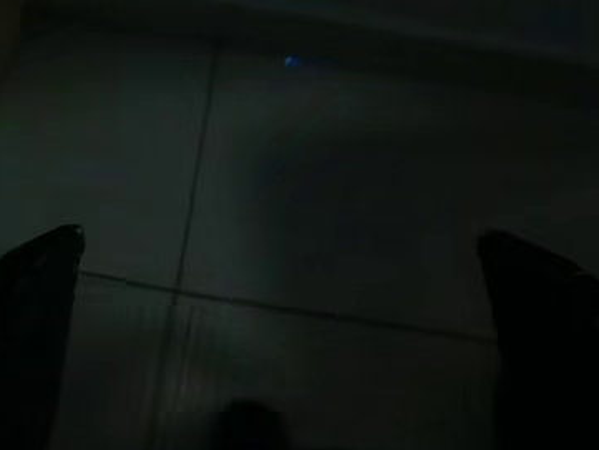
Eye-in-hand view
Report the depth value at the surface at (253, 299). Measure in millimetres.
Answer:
639mm.
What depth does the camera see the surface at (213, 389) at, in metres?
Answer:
0.619m.
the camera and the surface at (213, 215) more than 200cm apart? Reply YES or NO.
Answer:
NO.
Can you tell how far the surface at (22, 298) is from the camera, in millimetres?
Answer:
79mm.
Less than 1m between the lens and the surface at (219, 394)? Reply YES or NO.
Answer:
YES.
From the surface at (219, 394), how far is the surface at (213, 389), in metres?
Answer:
0.008m.
